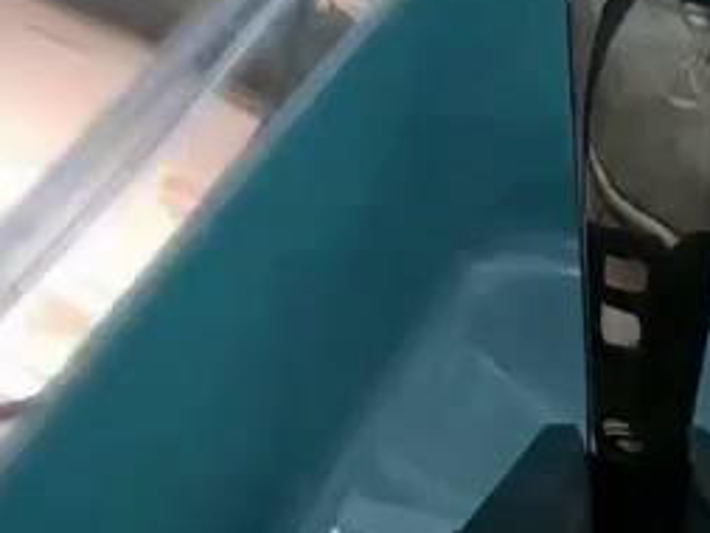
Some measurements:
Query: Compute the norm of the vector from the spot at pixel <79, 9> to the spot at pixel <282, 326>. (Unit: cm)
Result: 15.0
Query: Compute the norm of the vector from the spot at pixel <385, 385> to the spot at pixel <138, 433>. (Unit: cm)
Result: 7.5
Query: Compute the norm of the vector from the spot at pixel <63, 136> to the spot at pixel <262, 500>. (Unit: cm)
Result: 11.8
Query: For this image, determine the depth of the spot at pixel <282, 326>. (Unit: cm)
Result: 15.9
